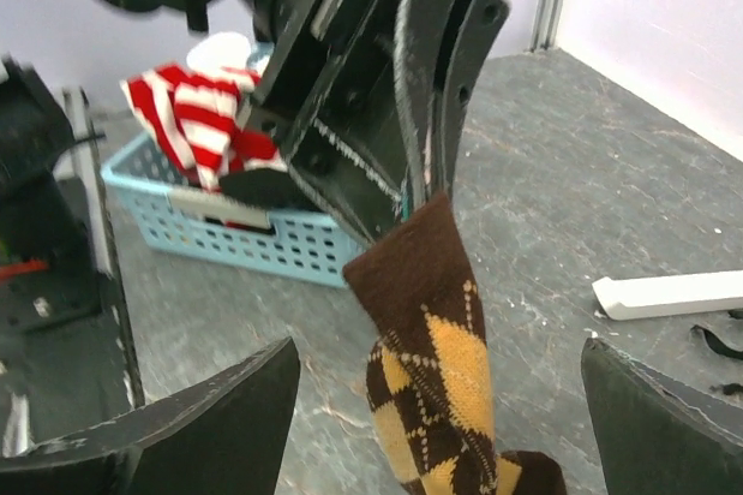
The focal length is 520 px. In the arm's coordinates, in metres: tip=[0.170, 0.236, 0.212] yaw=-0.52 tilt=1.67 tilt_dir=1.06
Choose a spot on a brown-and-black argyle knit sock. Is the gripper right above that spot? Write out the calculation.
Brown-and-black argyle knit sock: pixel (411, 279)
Spot straight below the gripper: (434, 383)
Offset right in the picture ≈ -0.010 m
Offset up in the picture ≈ 0.023 m
Picture right, in the arm's axes = (cos(yaw), sin(yaw)) = (cos(-0.52), sin(-0.52)) = (0.868, -0.497)
Picture up, in the arm's axes = (-sin(yaw), cos(yaw)) = (0.497, 0.868)
Move = offset right · picture right + offset up · picture up = -0.010 · (0.868, -0.497) + 0.023 · (0.497, 0.868) = (0.003, 0.025) m
Target = tip + move = (0.170, 0.236) + (0.003, 0.025) = (0.173, 0.261) m
Length of the move = √(0.003² + 0.025²) = 0.025 m
Lined up (within 0.02 m)? 0.025 ≥ 0.02, so no
